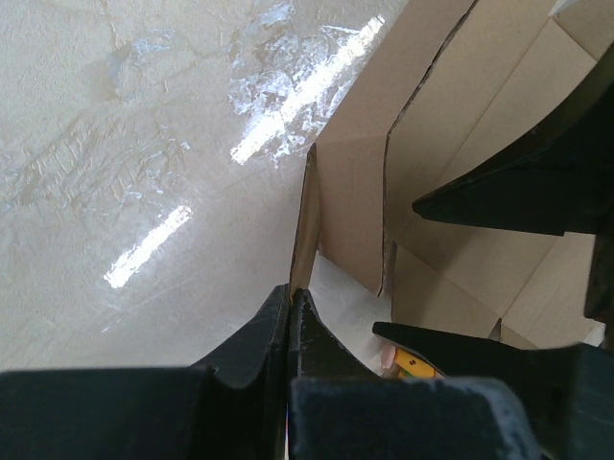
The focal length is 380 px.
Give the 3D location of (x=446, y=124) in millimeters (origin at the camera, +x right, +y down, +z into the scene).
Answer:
(83, -68, 231)

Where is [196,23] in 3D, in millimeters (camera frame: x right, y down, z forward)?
(-65, -117, 207)

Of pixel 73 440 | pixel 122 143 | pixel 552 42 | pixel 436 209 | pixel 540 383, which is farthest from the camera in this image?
pixel 552 42

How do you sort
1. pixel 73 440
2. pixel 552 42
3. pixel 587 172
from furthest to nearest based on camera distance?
pixel 552 42 → pixel 587 172 → pixel 73 440

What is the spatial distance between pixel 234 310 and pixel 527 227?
0.547ft

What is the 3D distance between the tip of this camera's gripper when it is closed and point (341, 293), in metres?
0.094

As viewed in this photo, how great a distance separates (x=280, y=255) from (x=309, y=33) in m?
0.132

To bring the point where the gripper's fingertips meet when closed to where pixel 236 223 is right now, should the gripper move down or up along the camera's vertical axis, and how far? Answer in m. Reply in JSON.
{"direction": "up", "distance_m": 0.030}

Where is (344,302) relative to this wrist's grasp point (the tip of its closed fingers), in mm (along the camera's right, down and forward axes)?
(28, 20, 90)

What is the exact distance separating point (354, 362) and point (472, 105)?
0.684ft

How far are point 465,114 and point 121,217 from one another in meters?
0.217

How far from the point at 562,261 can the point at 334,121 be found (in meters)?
0.183

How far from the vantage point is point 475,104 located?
23.2 centimetres

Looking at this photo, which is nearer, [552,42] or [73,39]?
[73,39]

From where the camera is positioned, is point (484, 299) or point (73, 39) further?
point (484, 299)

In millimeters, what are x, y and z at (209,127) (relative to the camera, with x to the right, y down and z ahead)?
(-60, -61, 215)

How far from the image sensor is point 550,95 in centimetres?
23.6

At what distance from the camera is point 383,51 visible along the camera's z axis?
20.8 centimetres

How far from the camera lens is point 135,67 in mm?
206

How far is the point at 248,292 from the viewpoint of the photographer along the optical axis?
23.0 centimetres

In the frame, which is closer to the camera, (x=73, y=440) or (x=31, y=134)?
(x=73, y=440)

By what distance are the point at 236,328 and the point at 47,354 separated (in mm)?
112

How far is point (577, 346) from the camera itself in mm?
72

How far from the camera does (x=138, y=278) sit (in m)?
0.221

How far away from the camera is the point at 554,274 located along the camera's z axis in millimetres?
253

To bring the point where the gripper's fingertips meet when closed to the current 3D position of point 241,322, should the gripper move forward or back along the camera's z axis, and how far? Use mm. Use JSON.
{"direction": "forward", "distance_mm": 84}

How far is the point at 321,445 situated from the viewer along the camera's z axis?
0.029 meters
